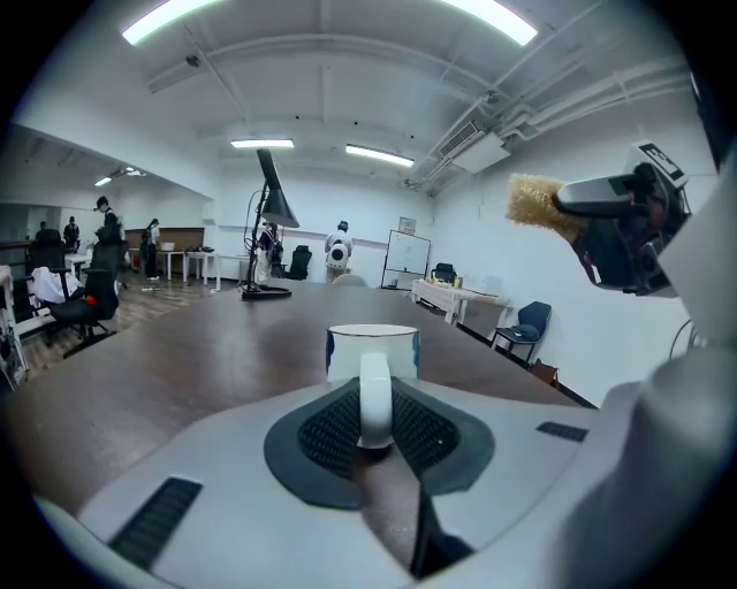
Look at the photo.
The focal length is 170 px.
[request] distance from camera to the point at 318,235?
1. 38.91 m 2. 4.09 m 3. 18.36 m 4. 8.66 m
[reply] 2
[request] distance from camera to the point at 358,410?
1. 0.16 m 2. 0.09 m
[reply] 2
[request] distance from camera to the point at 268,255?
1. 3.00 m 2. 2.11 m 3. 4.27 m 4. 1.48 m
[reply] 1
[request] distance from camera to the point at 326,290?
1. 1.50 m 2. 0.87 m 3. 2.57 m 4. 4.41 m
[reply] 2
